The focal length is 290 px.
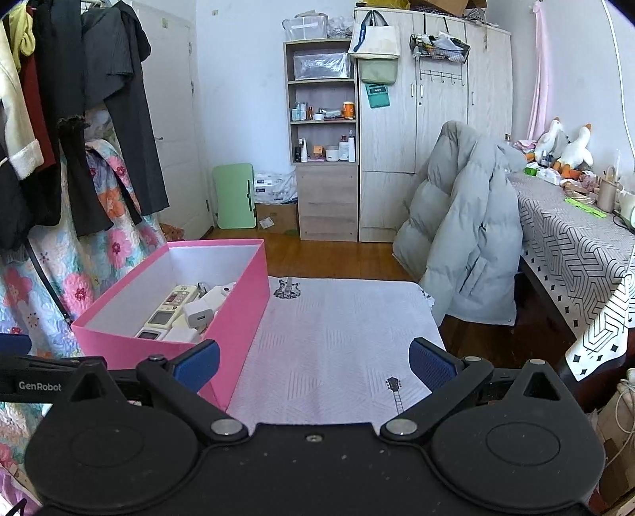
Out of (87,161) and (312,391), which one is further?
(87,161)

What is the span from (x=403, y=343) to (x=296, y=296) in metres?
0.22

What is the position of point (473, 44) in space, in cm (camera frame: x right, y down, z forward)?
(109.6, -158.3, 133.0)

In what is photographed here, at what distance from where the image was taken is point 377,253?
6.958 feet

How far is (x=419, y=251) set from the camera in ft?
3.44

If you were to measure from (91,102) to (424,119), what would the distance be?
190.8 cm

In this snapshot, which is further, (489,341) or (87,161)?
(489,341)

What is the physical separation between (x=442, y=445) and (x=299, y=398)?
31.2 centimetres

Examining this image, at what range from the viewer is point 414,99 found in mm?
1645

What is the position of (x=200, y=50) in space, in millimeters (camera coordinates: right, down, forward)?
(-962, -1917, 1841)

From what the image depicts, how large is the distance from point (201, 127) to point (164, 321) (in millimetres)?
2366

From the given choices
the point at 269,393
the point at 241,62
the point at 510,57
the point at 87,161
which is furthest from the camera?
the point at 241,62

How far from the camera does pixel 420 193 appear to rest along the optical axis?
1040mm

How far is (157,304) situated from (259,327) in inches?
8.24

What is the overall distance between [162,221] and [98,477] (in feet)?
6.98

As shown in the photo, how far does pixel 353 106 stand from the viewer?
6.071ft

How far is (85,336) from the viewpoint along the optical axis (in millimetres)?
286

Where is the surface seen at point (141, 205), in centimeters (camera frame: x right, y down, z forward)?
(-71.3, -29.1, 105.0)

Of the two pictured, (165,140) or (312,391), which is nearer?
(312,391)

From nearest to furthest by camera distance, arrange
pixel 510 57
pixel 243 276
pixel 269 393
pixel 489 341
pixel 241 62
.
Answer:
pixel 269 393
pixel 243 276
pixel 489 341
pixel 510 57
pixel 241 62

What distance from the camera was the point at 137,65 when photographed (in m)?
0.78

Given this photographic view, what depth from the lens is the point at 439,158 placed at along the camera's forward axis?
92.6 cm

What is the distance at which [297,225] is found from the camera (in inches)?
94.11
